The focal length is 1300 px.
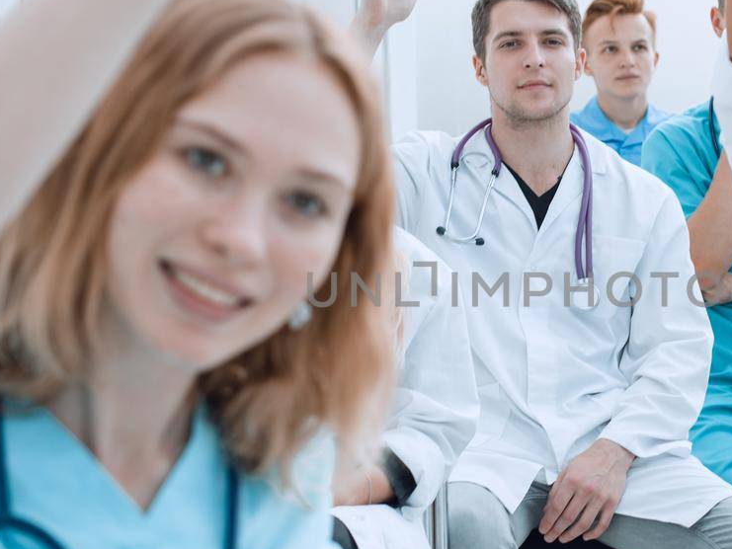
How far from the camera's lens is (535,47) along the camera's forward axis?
94.5 inches

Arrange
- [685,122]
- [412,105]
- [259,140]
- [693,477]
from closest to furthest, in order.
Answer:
[259,140] < [693,477] < [685,122] < [412,105]

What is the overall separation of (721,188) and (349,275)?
168 cm

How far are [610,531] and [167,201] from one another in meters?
1.51

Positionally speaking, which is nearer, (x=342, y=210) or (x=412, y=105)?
(x=342, y=210)

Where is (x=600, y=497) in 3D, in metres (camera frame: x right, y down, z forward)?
(0.36, 0.35, 2.00)

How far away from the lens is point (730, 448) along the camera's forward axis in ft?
7.47

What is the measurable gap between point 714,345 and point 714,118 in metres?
0.46

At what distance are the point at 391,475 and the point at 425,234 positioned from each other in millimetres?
636

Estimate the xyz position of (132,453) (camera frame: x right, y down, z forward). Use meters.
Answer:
(-0.14, 0.11, 0.81)

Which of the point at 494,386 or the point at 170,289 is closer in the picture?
the point at 170,289

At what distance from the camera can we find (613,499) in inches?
79.3

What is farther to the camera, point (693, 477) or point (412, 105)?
point (412, 105)

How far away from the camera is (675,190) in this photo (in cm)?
257

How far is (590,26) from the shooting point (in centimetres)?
357

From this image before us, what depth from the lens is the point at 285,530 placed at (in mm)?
846

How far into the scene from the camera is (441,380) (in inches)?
80.6

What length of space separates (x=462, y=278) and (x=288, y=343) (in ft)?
4.85

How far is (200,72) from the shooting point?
0.72 meters

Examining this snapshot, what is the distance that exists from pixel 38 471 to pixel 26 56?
0.27 metres

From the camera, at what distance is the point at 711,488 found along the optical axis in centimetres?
202

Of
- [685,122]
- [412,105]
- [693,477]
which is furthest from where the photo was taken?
[412,105]

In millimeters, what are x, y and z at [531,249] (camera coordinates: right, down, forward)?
(300, -46, 2345)
